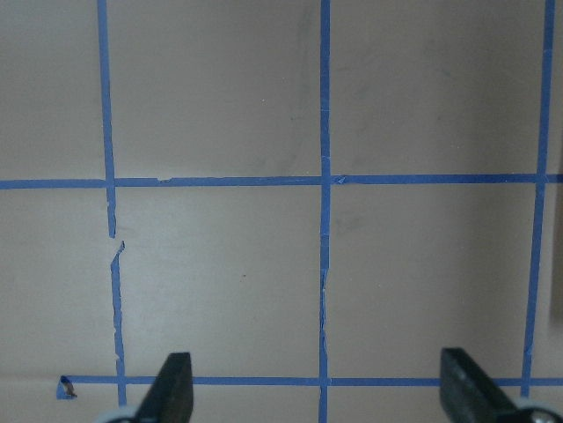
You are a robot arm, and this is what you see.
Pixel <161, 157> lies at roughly 455 mm from the camera.
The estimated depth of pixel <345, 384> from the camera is 482 mm.
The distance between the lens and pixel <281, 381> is 483 mm.
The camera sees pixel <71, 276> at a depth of 474 mm.
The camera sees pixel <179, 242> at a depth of 466 mm.
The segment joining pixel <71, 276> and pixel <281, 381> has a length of 275 mm.
